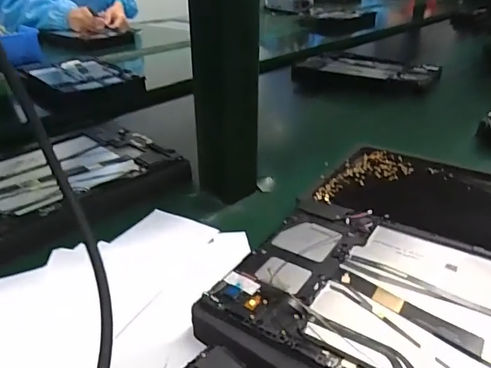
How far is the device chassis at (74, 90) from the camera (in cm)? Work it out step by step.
Endpoints: (26, 90), (145, 83)
Actual size ≈ 21.5 cm
Size in pixels = √((145 - 26)² + (90 - 83)²) = 119 px
Focal length ≈ 430 px
Distance = focal length × actual size / size in pixels = 430 × 21.5 / 119 = 77.7 cm
